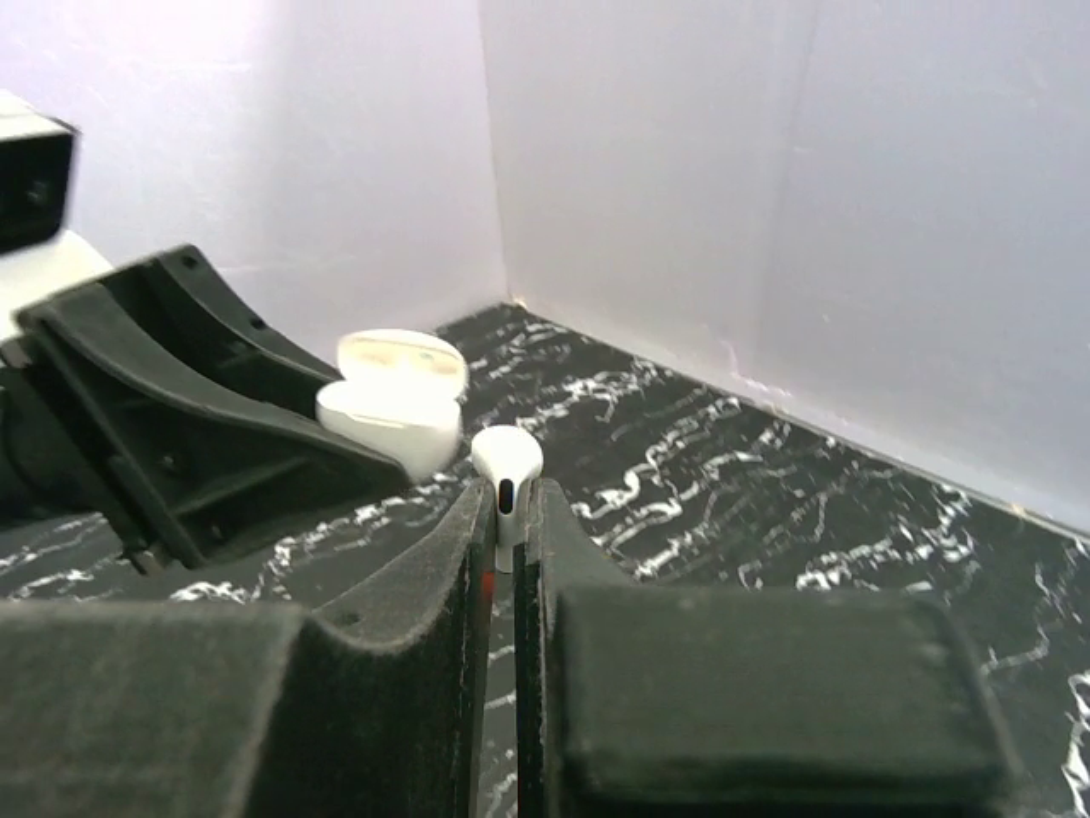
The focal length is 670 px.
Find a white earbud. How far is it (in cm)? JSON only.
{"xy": [508, 459], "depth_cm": 14.6}
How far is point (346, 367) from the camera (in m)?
0.24
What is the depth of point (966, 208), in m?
0.49
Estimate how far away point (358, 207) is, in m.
0.77
